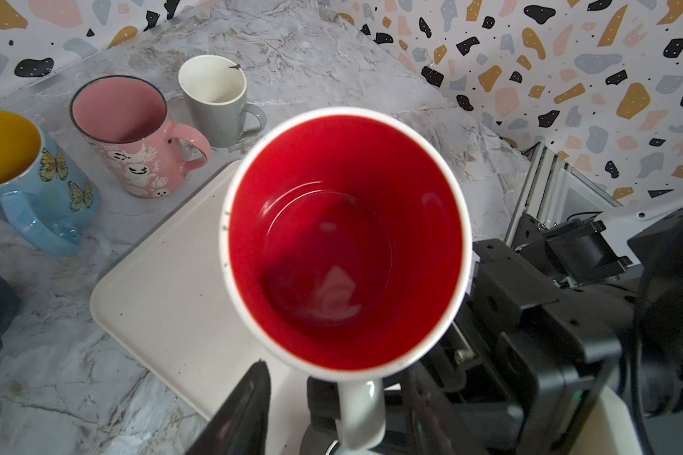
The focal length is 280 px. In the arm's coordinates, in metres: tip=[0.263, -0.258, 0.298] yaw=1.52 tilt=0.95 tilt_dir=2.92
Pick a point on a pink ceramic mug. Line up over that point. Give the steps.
Pink ceramic mug: pixel (117, 108)
Going straight down, the gripper lands at: (334, 380)
Gap right in the image ≈ -0.210 m
Gap up in the image ≈ 0.258 m
Image right, in the arm's axes = (cos(yaw), sin(yaw)) = (cos(1.52), sin(1.52)) = (0.051, 0.999)
Image up, in the arm's axes = (-sin(yaw), cos(yaw)) = (-0.999, 0.051)
Move = gap right · image right + gap up · image up = -0.210 · (0.051, 0.999) + 0.258 · (-0.999, 0.051) = (-0.268, -0.197) m
New position = tip + move = (0.263, -0.258) + (-0.268, -0.197) = (-0.005, -0.455) m
Distance to move = √((-0.268)² + (-0.197)²) = 0.333 m
Already lined up (within 0.02 m)? 0.333 ≥ 0.02, so no
